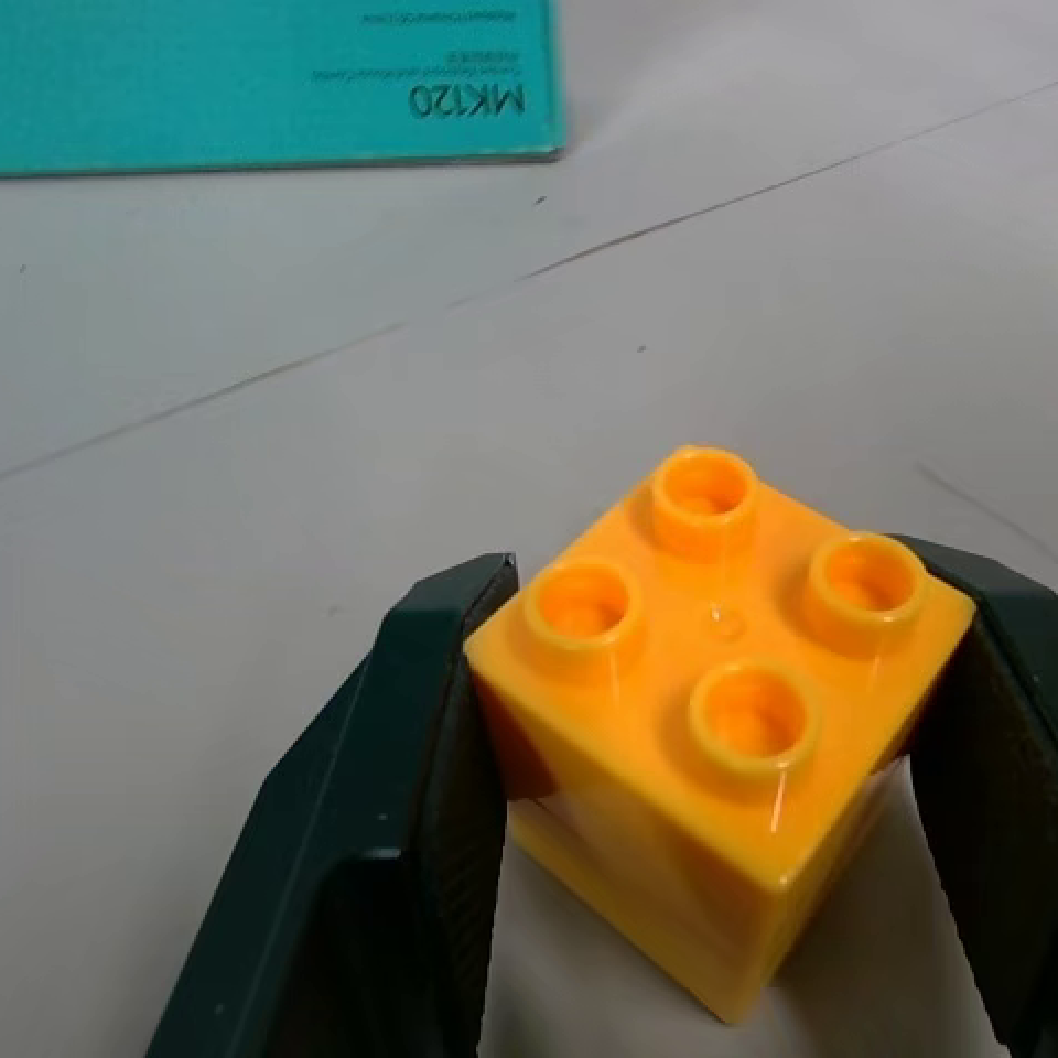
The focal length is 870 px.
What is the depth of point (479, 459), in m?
0.141
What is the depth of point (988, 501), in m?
0.131
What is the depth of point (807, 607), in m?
0.075
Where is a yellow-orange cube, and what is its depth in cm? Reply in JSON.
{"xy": [704, 682], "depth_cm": 6.8}
